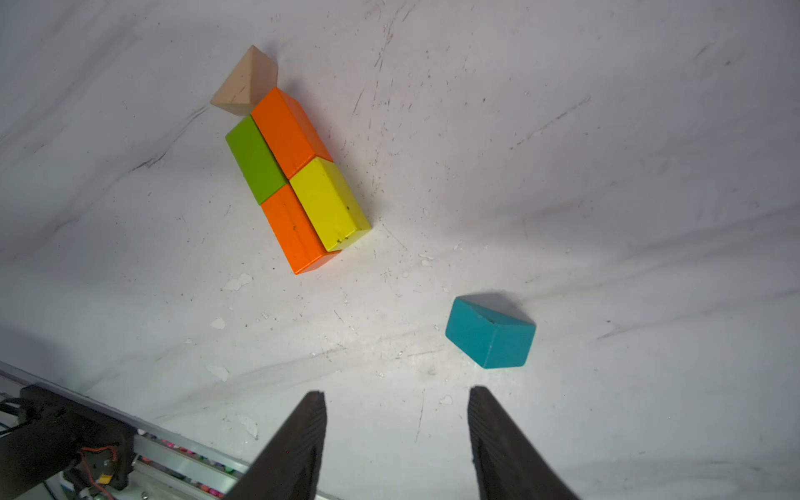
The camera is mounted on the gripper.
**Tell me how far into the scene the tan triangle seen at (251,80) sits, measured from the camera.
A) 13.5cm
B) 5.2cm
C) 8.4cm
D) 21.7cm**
D) 21.7cm

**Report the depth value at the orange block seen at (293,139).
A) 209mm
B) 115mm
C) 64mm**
A) 209mm

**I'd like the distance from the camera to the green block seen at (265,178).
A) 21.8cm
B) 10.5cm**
A) 21.8cm

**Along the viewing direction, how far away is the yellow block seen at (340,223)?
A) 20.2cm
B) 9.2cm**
A) 20.2cm

